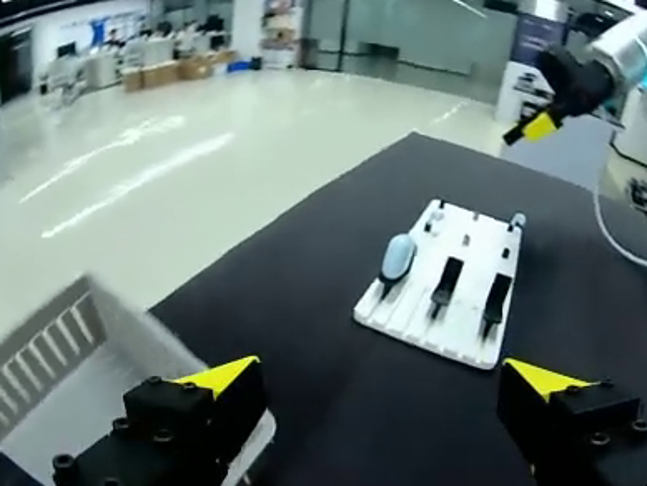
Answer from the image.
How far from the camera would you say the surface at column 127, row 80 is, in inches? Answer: It's 181.1 inches away.
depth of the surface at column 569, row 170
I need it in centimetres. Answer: Its depth is about 217.0 centimetres.
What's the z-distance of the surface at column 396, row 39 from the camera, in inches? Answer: About 188.2 inches.
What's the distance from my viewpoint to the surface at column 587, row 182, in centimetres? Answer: That's 211.6 centimetres.
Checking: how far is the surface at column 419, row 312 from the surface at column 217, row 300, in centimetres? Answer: Straight line: 22.5 centimetres.
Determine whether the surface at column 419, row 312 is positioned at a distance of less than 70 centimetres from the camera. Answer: yep
